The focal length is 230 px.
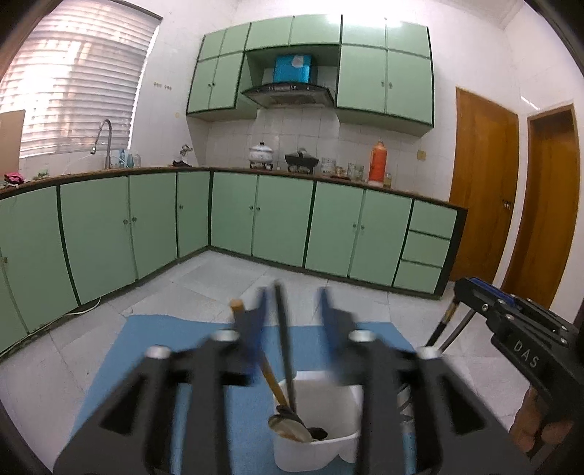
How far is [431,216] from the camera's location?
1.394 m

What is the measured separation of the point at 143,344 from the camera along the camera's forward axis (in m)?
0.297

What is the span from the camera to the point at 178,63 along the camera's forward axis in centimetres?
151.1

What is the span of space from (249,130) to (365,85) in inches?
52.37

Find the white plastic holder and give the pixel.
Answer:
(321, 444)

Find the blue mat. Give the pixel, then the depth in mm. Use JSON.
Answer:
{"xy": [143, 334], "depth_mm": 318}

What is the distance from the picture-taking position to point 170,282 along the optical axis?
140.2cm

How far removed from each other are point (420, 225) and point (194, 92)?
96.70 inches

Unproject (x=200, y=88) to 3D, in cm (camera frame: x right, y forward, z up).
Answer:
(-95.9, 177.5, 156.1)

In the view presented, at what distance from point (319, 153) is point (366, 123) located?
0.551 metres

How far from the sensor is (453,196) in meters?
1.762

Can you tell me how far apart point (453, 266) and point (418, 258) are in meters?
0.882

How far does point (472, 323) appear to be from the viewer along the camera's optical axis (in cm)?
121.1

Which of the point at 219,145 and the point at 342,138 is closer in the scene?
the point at 342,138

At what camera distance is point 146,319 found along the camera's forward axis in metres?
0.358

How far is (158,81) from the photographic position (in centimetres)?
140.4

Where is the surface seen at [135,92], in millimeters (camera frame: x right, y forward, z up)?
(-1352, 1232, 1260)

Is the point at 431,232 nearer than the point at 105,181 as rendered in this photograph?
No

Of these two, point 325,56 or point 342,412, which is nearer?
point 342,412
